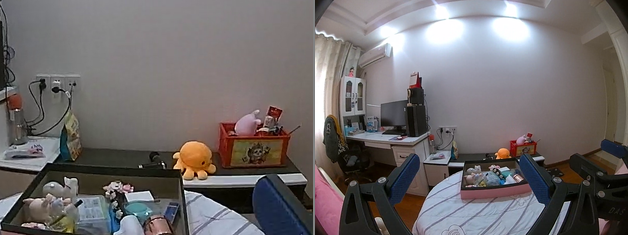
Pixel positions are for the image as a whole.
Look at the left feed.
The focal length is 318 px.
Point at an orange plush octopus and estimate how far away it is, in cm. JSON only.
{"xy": [194, 159], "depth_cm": 132.0}
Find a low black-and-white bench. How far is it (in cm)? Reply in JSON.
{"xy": [228, 175], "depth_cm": 133.0}
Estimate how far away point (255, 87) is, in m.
1.523
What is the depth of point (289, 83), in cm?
149.4
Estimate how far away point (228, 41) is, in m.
1.510
